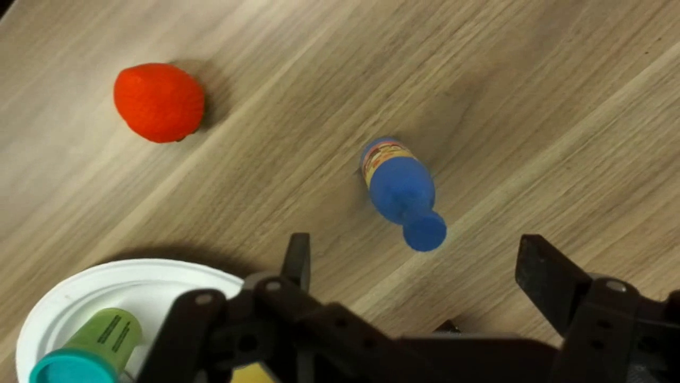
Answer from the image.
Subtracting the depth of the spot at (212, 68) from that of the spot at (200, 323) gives -137 mm.
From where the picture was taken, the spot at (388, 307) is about 298 mm away.
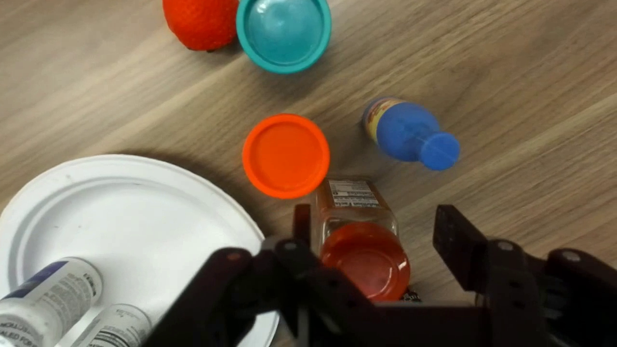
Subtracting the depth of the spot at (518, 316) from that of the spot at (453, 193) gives 191 mm.
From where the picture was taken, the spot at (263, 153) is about 210 mm away.
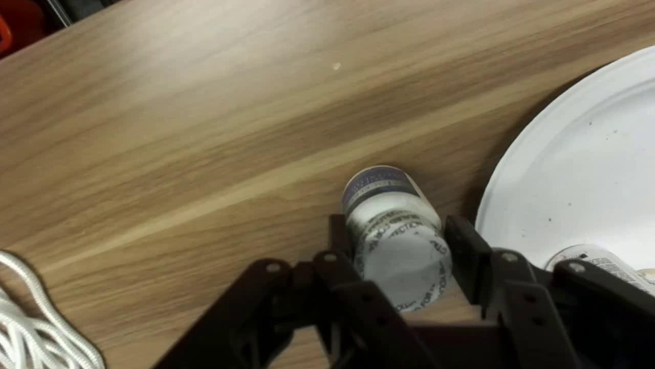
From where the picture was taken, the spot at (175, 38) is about 211 mm away.
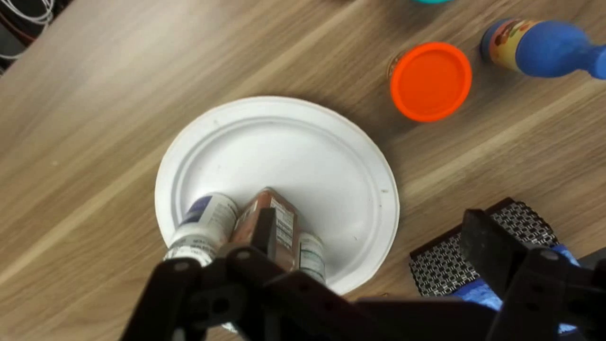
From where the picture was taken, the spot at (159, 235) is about 348 mm away.
